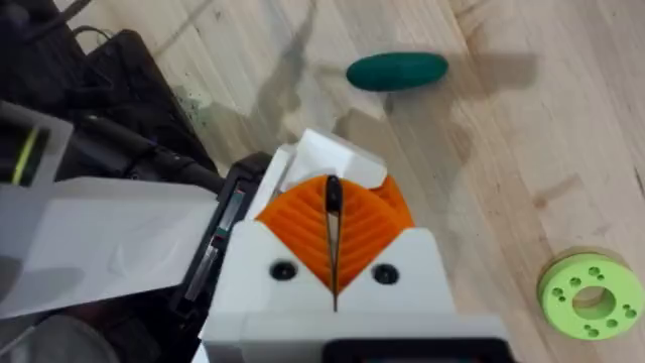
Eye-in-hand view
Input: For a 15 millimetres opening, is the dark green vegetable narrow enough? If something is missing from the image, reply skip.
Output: Nope
